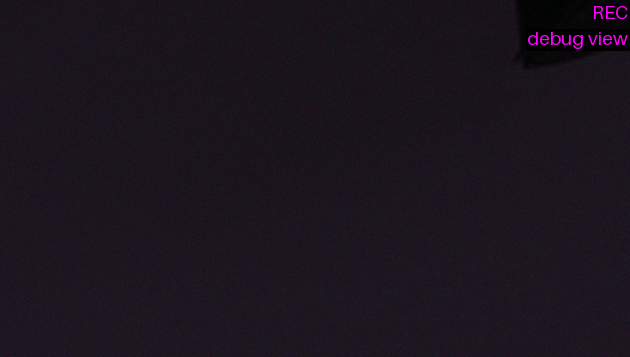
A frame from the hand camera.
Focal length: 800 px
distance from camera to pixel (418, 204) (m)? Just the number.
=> 0.130
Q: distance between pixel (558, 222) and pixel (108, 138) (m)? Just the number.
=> 0.073
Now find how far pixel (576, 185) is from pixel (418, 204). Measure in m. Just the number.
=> 0.025
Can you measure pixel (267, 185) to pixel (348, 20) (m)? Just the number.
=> 0.030
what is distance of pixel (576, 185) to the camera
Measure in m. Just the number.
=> 0.129
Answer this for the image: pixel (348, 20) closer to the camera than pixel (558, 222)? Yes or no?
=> Yes.
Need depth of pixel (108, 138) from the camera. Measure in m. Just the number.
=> 0.118
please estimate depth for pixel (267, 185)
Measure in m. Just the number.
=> 0.125
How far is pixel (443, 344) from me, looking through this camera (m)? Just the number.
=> 0.149
